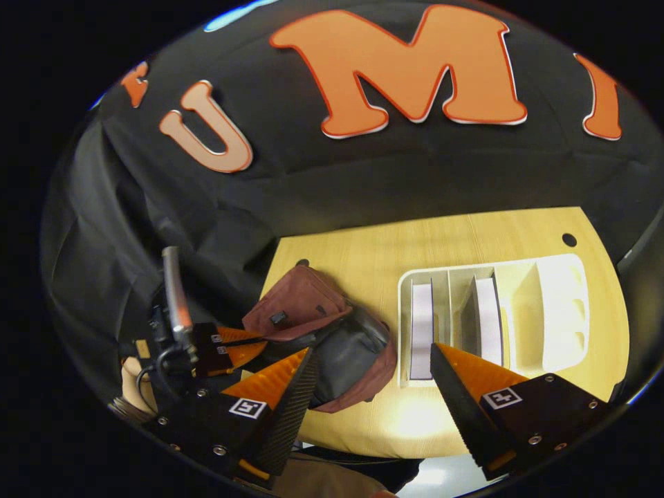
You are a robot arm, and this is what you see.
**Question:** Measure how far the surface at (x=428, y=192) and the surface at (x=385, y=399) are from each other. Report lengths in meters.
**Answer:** 0.590

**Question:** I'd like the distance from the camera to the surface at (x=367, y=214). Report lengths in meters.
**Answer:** 0.640

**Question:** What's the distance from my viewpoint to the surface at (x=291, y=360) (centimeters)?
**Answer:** 12.9

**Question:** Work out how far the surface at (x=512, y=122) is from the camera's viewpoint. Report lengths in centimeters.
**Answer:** 24.2

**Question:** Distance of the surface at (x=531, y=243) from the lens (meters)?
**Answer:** 0.439

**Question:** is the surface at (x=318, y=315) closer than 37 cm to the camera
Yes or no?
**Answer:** no

